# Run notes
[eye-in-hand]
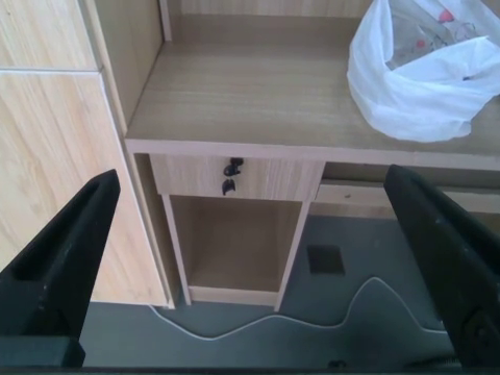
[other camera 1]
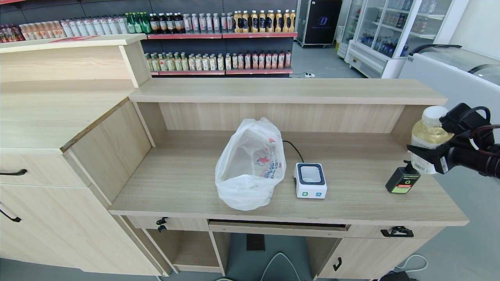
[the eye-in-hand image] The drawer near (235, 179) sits 55 centimeters from the camera.
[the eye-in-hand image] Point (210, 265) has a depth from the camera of 92 centimeters.
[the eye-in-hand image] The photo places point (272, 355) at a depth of 90 centimeters.
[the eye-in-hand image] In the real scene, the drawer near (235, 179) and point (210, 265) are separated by 44 centimeters, point to point.
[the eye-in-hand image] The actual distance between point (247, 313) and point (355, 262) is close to 38 centimeters.
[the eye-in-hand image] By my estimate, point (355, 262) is 109 centimeters from the camera.
